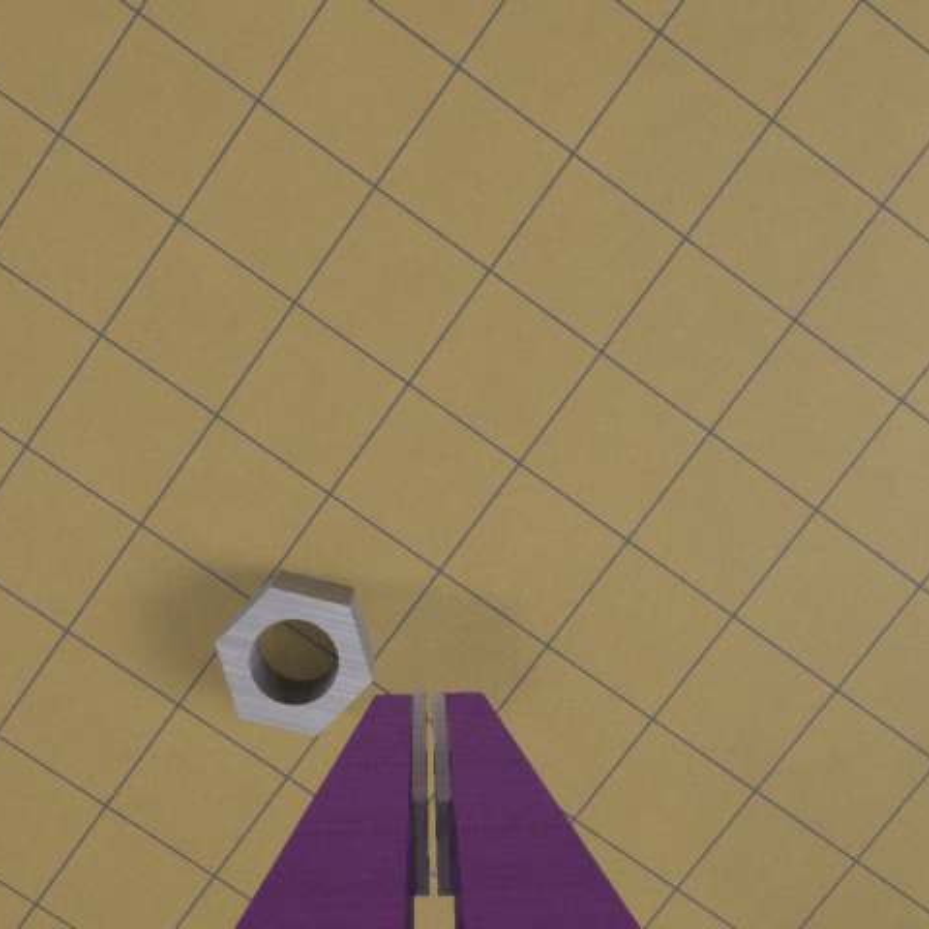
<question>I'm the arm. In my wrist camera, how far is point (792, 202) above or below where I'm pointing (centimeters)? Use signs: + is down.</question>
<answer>-8.2</answer>
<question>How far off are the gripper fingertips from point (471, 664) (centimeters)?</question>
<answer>18.9</answer>
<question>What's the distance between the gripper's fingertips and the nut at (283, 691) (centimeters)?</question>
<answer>18.3</answer>
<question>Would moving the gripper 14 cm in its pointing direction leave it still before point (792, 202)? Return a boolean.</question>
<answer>True</answer>
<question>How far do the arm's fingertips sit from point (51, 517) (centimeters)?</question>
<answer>21.1</answer>
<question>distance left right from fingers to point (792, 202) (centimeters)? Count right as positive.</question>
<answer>+10.2</answer>
